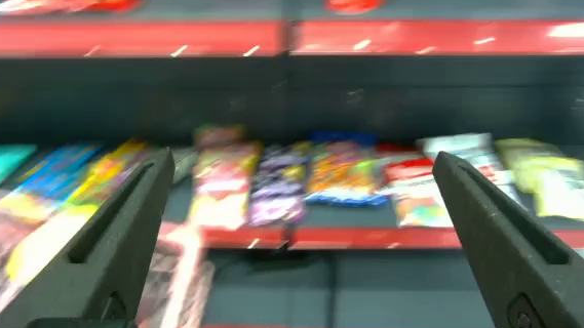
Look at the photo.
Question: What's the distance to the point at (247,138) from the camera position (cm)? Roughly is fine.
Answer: 91

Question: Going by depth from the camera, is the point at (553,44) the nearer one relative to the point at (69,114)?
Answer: Yes.

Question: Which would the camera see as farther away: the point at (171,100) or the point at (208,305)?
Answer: point at (208,305)

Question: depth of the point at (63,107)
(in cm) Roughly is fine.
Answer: 83

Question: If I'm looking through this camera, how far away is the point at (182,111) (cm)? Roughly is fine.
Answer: 85

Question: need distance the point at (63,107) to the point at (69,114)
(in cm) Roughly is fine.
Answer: 2

